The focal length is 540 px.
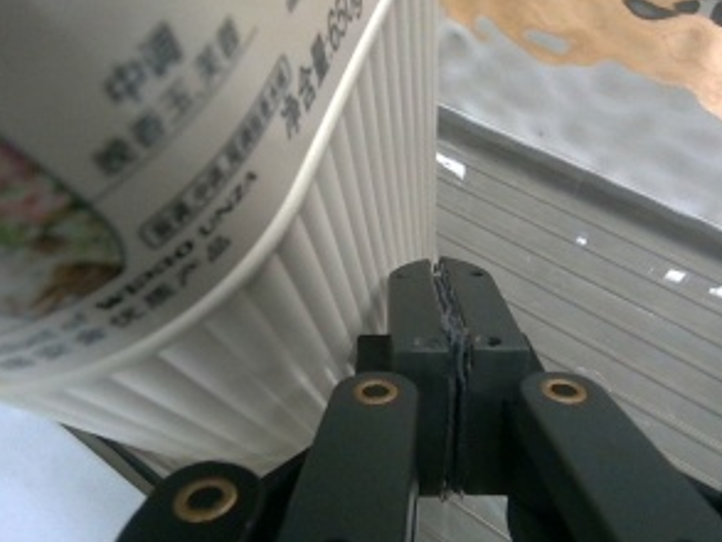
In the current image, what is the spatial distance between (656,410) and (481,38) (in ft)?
0.41

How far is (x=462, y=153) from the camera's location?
0.650ft

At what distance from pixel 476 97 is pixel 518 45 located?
0.104 feet

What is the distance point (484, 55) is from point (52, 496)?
190 millimetres

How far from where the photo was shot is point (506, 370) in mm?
80

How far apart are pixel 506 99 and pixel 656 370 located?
0.10 meters

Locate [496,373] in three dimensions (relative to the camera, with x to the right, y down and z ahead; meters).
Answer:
(0.021, 0.016, 0.080)

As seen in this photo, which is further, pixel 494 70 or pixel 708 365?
pixel 494 70

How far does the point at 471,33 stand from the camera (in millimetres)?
171

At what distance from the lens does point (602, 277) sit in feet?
0.56

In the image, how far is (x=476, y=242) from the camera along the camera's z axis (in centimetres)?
18.2

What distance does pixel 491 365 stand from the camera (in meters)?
0.08

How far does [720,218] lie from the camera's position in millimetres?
168

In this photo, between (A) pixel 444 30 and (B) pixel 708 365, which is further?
(A) pixel 444 30

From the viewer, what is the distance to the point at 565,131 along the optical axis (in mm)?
181

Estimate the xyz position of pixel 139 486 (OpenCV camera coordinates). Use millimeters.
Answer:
(-64, 62, 157)

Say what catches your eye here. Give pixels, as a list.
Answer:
- cream pump bottle (151, 163)
